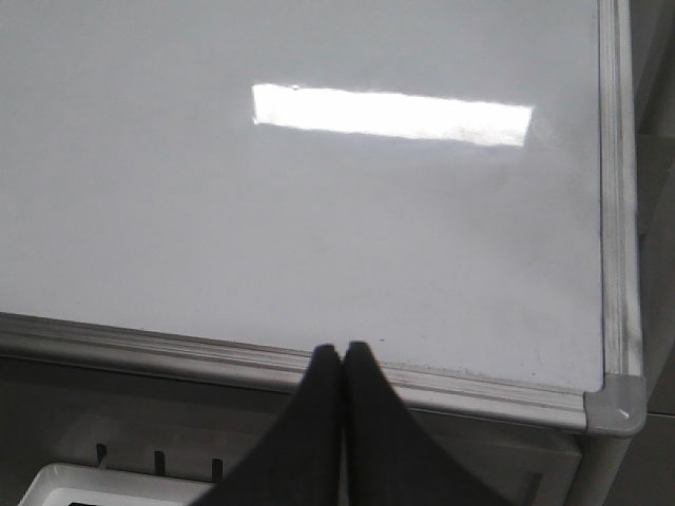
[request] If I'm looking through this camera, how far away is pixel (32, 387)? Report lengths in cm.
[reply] 31.0cm.
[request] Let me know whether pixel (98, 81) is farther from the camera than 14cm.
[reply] Yes.
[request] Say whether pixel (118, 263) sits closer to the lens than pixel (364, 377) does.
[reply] No.
